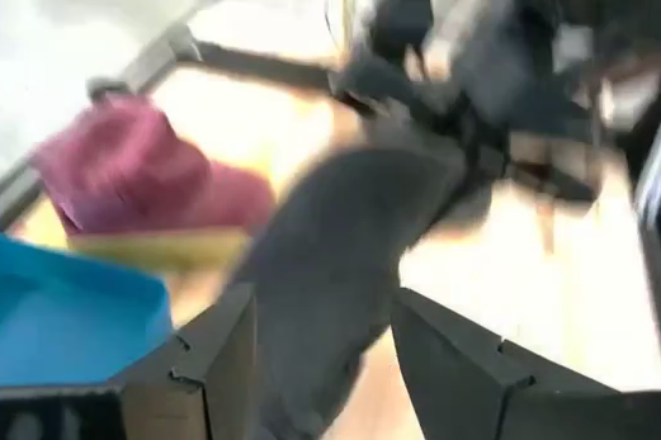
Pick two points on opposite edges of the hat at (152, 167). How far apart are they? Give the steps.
Physical size ≈ 12.5 cm
Edge pixels: (151, 106), (154, 230)
Size in pixels = sqrt((154 - 151)^2 + (230 - 106)^2) = 124 px
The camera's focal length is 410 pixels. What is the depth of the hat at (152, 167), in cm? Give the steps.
Distance = focal length * physical size / size in pixels = 410 * 12.5 / 124 = 41.3 cm
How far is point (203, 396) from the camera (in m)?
0.061
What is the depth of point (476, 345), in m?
0.072
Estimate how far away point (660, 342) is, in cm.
39.6
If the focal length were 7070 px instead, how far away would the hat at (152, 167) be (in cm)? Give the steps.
Distance = focal length * physical size / size in pixels = 7070 * 12.5 / 124 = 712.7 cm
